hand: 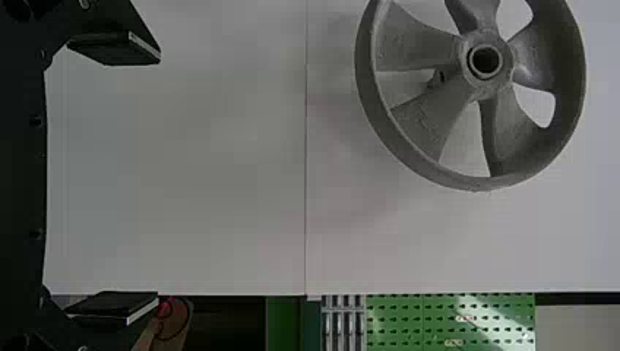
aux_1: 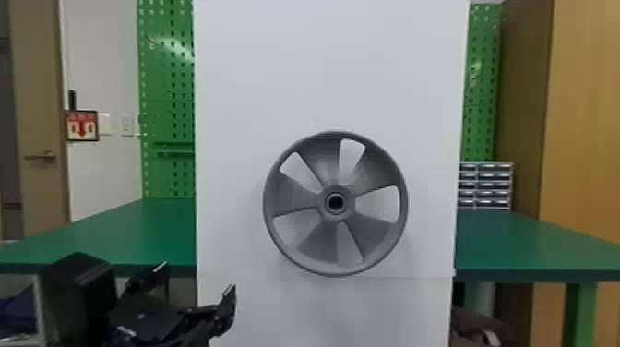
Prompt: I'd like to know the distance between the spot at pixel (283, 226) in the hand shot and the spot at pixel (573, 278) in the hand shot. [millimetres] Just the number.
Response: 435

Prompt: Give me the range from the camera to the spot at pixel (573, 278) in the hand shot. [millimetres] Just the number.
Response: 460

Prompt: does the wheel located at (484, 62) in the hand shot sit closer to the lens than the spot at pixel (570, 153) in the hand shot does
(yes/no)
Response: Yes.

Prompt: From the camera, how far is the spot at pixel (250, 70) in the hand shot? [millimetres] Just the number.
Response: 449

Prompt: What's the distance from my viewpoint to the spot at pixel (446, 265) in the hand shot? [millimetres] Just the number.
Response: 450

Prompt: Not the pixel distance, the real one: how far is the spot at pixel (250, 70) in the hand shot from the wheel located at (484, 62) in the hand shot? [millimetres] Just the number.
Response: 301

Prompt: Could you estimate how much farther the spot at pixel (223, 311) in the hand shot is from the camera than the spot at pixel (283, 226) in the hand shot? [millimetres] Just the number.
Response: 804

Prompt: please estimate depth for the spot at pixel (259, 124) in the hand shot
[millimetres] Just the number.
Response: 446

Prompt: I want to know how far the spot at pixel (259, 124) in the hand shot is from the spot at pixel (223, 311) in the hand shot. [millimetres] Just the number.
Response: 1037

